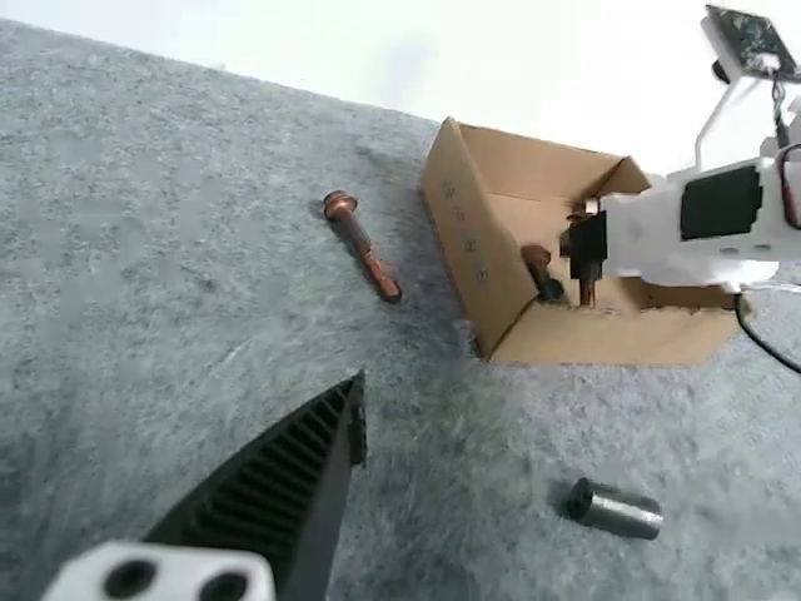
Width of the sleeve greater than 3.3 cm? True or false?
false

Which sits in front relative to the camera, the sleeve or the bolt?
the sleeve

Based on this photo, what's the distance between the sleeve @ (613, 506) and the box @ (482, 244) in centimeters?
13.6 cm

